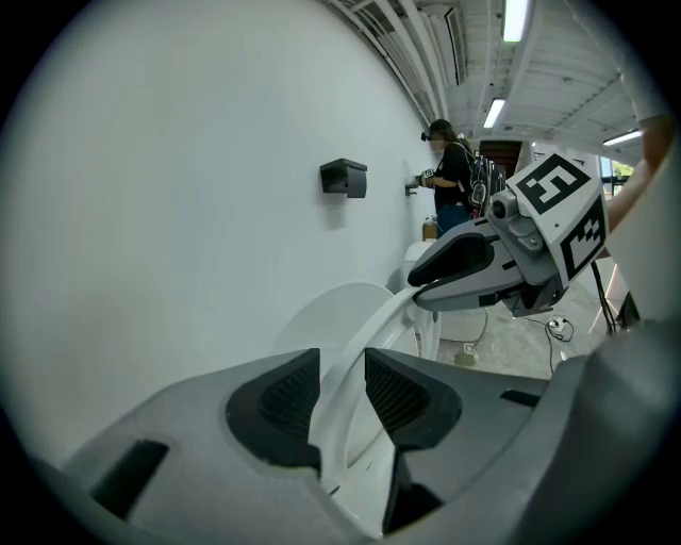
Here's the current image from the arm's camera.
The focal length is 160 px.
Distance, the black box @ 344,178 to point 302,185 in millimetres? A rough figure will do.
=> The distance separating the black box @ 344,178 and point 302,185 is roughly 141 millimetres.
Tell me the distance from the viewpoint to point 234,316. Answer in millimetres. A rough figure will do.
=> Point 234,316 is at a depth of 367 millimetres.
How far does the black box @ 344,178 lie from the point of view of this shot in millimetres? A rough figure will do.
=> The black box @ 344,178 has a depth from the camera of 497 millimetres.
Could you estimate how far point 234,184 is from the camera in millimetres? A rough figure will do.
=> By my estimate, point 234,184 is 321 millimetres from the camera.
